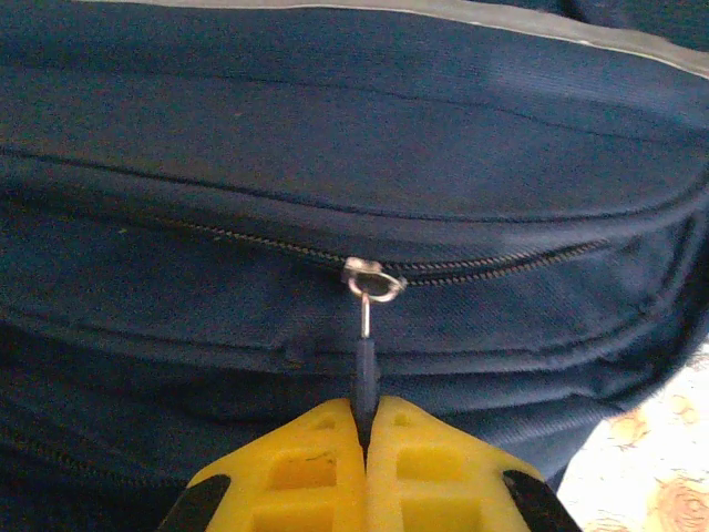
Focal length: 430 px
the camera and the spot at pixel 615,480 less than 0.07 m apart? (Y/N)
N.
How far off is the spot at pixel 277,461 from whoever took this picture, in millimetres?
Approx. 70 mm.
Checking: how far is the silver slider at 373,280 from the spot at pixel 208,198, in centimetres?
Approx. 3.7 cm.
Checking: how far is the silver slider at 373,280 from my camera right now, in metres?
Approx. 0.091 m.
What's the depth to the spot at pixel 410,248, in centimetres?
Approx. 9.1 cm.
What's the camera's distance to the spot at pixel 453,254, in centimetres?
Approx. 9.3 cm.
